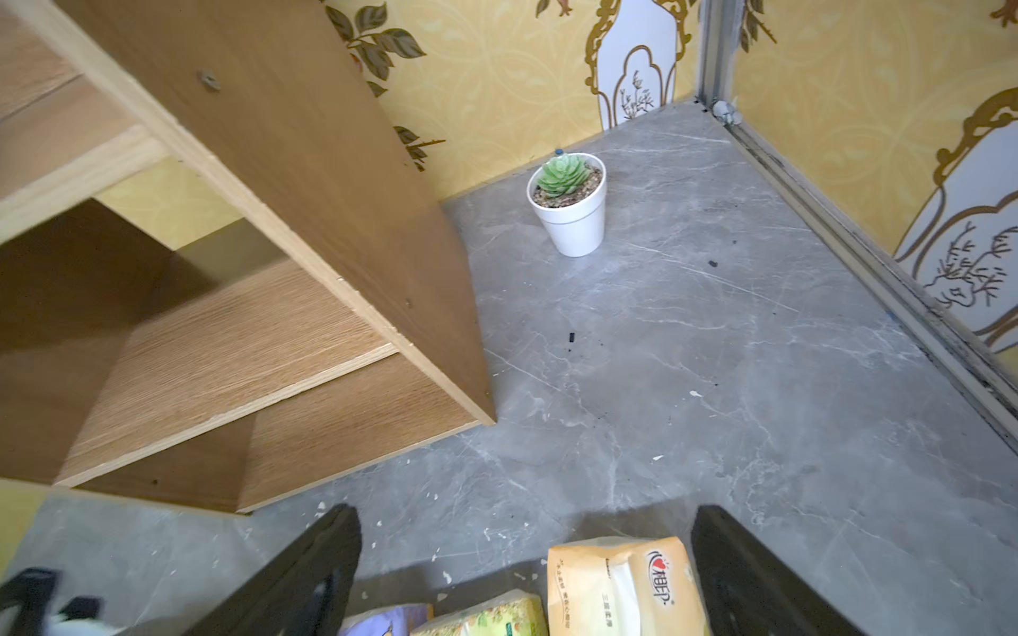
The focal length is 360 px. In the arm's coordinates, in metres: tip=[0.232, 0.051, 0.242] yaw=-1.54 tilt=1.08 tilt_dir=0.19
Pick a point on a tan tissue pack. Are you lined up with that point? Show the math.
Tan tissue pack: pixel (620, 584)
Where the gripper would land if it went straight down: (599, 556)
Error right in the picture ~ 0.013 m
Error up in the picture ~ -0.013 m
Picture right, in the arm's axes = (cos(yaw), sin(yaw)) = (cos(-1.54), sin(-1.54)) = (0.031, -1.000)
Picture up, in the arm's axes = (-sin(yaw), cos(yaw)) = (1.000, 0.031)
Move = error right * picture right + error up * picture up = 0.013 * (0.031, -1.000) + (-0.013) * (1.000, 0.031) = (-0.013, -0.013) m
New position = tip + move = (0.232, 0.051) + (-0.013, -0.013) = (0.219, 0.038) m
Length of the move = sqrt((-0.013)**2 + (-0.013)**2) = 0.018 m
Lined up (within 0.02 m)? 0.018 < 0.02, so yes
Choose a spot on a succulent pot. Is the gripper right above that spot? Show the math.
Succulent pot: pixel (574, 223)
Where the gripper would land if it went straight down: (599, 556)
Error right in the picture ~ 0.006 m (measured in the arm's xy plane; from this camera angle, the point appears left of the landing spot)
Error up in the picture ~ 0.304 m
Picture right, in the arm's axes = (cos(yaw), sin(yaw)) = (cos(-1.54), sin(-1.54)) = (0.031, -1.000)
Picture up, in the arm's axes = (-sin(yaw), cos(yaw)) = (1.000, 0.031)
Move = error right * picture right + error up * picture up = 0.006 * (0.031, -1.000) + 0.304 * (1.000, 0.031) = (0.304, 0.003) m
New position = tip + move = (0.232, 0.051) + (0.304, 0.003) = (0.536, 0.054) m
Length of the move = sqrt(0.304**2 + 0.003**2) = 0.304 m
Lined up (within 0.02 m)? 0.304 >= 0.02, so no
